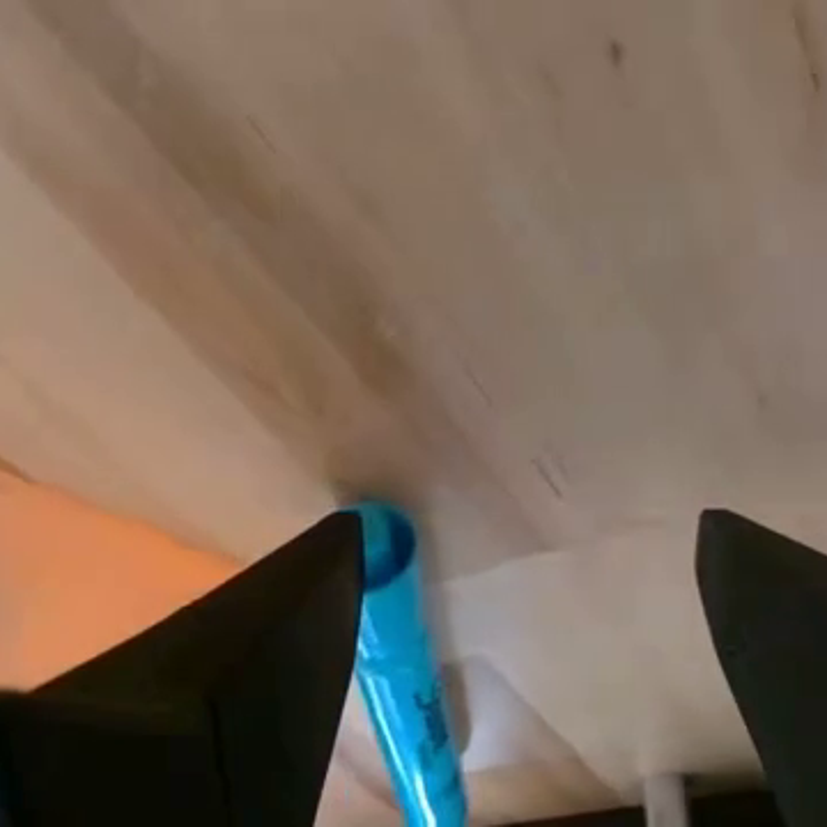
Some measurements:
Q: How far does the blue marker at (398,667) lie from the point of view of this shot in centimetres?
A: 13.9
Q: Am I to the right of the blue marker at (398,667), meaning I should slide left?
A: yes
